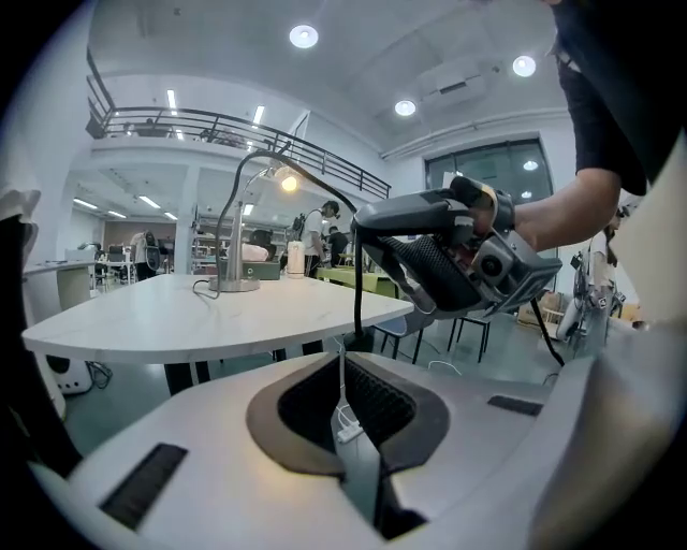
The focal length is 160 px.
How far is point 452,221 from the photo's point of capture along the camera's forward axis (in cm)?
12.0

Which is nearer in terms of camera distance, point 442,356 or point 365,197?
point 442,356

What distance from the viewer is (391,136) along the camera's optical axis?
15.273 ft

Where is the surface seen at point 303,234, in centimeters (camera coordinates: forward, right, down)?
(201.3, -51.1, -52.0)

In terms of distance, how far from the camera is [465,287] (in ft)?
0.389

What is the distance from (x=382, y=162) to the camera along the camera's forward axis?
4.979m

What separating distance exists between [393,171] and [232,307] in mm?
6358

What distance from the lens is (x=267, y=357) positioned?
126.0 centimetres

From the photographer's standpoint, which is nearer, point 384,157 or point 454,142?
point 454,142

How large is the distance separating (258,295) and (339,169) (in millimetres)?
4652

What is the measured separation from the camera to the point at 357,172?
4325 millimetres

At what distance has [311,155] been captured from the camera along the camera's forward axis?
345.3 cm

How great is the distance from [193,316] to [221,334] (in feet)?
0.303

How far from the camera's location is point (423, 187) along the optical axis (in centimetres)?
430.0

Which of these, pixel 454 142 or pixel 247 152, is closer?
pixel 247 152

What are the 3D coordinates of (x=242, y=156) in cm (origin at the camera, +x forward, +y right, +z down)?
(227.2, -183.2, -216.0)

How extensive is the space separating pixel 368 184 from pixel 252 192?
3.331 meters
